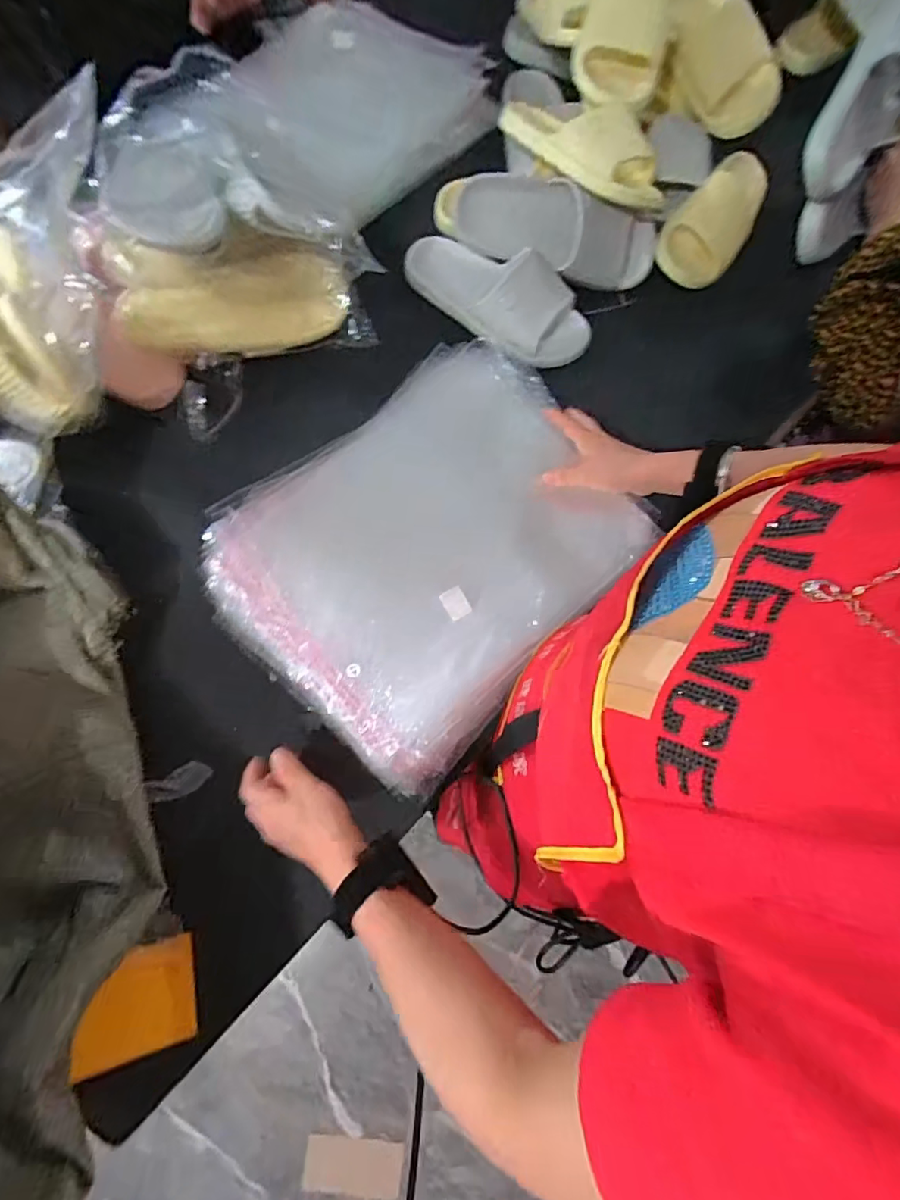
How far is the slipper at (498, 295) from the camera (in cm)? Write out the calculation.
Edges: (418, 239), (582, 355)
Physical span across the line of sight ~ 26.1 cm
Span in the image = sqrt((582 - 418)**2 + (355 - 239)**2) = 201 px
Focal length ~ 530 px
Distance = focal length * physical span / span in the image = 530 * 26.1 / 201 = 68.8 cm
